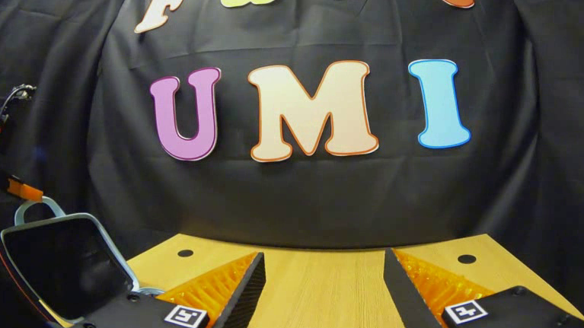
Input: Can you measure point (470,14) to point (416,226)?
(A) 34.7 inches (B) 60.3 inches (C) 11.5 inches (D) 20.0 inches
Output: A
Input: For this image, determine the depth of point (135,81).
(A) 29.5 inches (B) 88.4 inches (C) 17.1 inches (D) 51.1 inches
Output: A
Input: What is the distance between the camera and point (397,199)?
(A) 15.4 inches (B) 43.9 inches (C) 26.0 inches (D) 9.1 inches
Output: C
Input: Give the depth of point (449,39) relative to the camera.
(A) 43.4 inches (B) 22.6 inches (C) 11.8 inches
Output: B
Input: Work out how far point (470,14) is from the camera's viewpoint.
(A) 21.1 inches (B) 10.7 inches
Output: A
